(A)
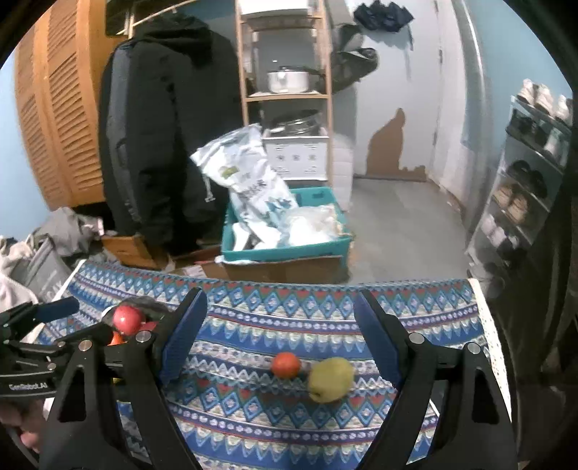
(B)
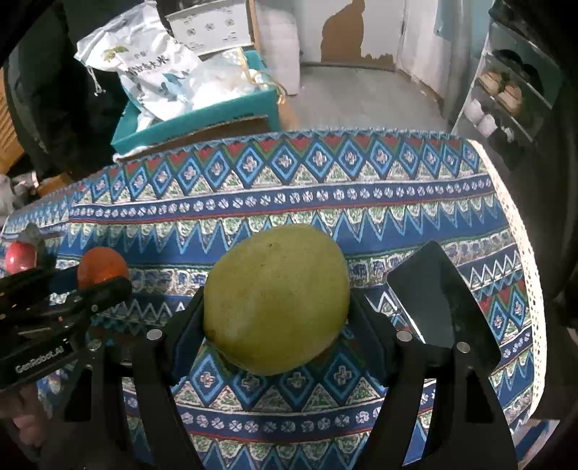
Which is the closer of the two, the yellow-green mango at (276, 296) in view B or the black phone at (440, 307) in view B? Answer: yellow-green mango
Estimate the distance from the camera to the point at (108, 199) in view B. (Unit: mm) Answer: 224
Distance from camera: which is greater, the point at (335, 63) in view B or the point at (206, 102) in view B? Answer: point at (335, 63) in view B
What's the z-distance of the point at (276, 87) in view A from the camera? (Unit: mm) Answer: 656
